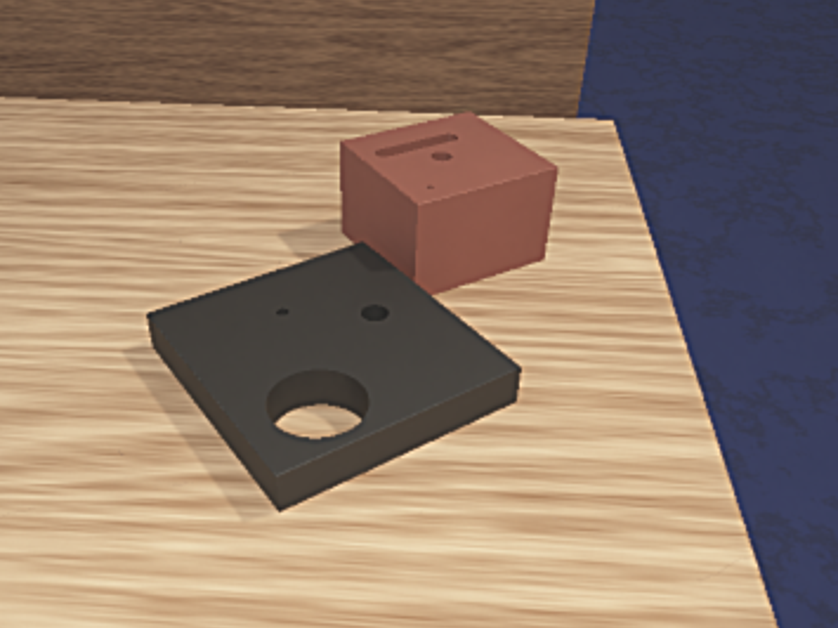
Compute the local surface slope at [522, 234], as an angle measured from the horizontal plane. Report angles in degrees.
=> approx. 90 deg
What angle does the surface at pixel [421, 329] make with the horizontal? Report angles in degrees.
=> approx. 0 deg
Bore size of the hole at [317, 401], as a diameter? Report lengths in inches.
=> approx. 2.1 inches
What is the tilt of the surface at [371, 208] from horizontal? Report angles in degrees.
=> approx. 90 deg
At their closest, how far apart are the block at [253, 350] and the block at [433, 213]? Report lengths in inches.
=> approx. 0.4 inches
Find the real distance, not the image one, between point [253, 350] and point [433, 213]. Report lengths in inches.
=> approx. 5.7 inches
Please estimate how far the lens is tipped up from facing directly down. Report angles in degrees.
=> approx. 55 deg
